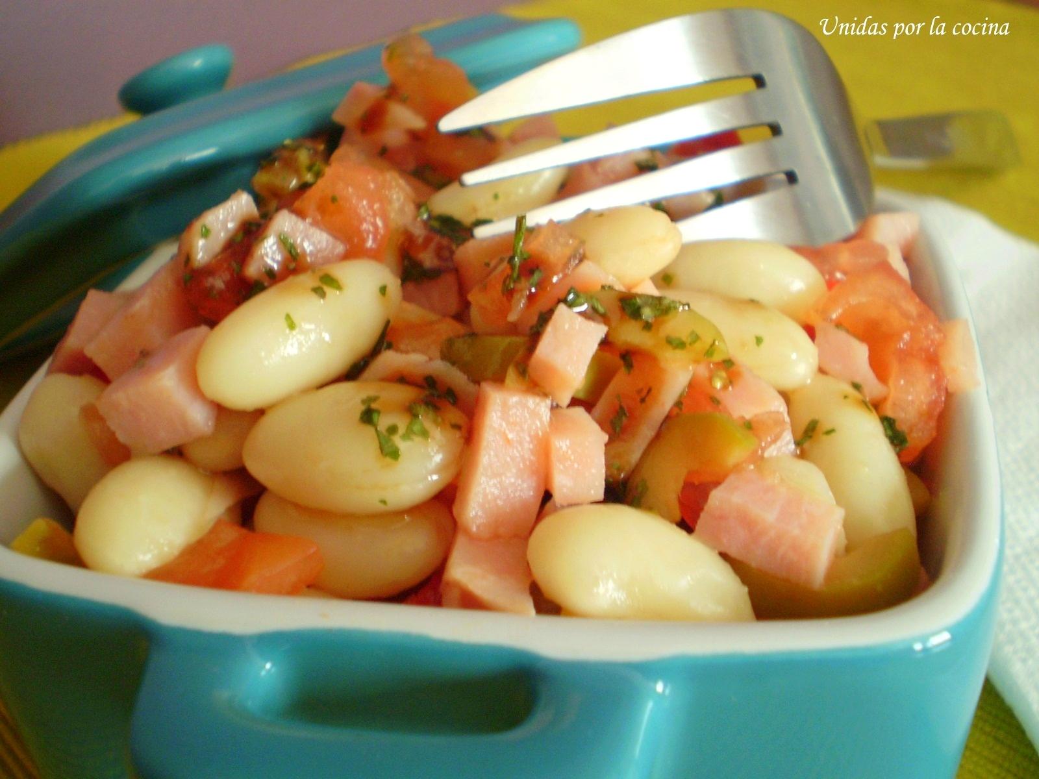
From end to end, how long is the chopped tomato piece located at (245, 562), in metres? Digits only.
0.018
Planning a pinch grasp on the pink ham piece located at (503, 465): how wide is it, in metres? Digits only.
0.008
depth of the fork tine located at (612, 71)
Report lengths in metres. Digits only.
0.191
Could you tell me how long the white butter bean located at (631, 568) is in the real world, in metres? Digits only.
0.022
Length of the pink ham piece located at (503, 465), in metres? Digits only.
0.015
